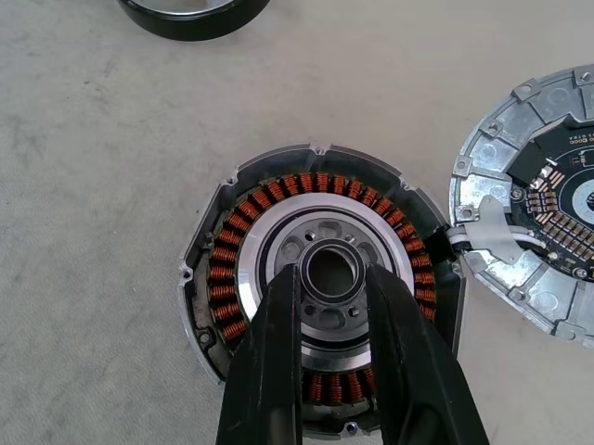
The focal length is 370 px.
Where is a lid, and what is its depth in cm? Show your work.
Position in the image: (522, 181)
Opposite edges: (520, 85), (520, 311)
Apparent size = 311 - 85 = 226 px
True size ≈ 7.4 cm
Distance from the camera = focal length · true size / apparent size = 370 · 7.4 / 226 = 12.1 cm
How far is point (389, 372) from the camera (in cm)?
6.9
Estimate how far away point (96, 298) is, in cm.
12.0
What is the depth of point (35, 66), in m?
0.153
